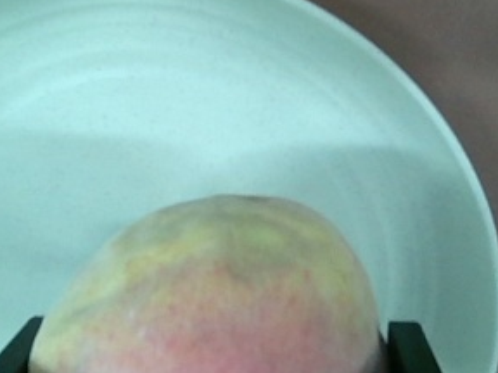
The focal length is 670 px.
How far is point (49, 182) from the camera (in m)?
0.215
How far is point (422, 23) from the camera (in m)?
0.205
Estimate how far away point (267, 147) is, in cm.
21.1
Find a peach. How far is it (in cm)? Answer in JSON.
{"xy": [206, 372], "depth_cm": 11.2}
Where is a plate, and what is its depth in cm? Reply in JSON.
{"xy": [45, 101], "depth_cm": 20.8}
